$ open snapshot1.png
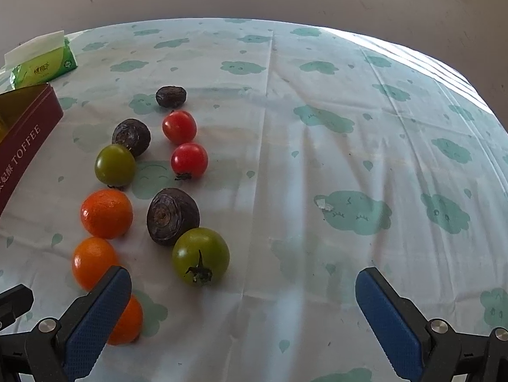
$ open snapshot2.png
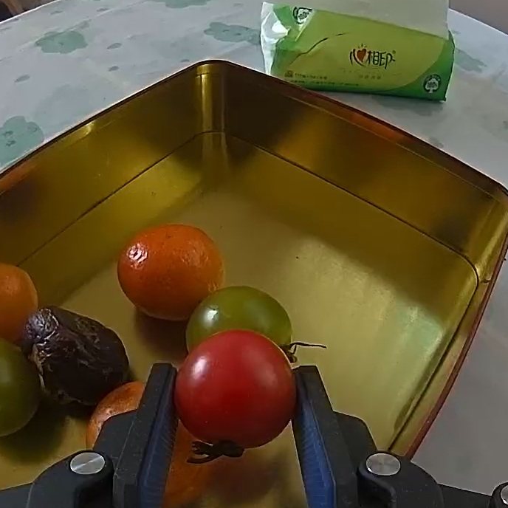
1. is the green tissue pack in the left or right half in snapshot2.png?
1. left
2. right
2.
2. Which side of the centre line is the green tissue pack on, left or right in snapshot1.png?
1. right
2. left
2.
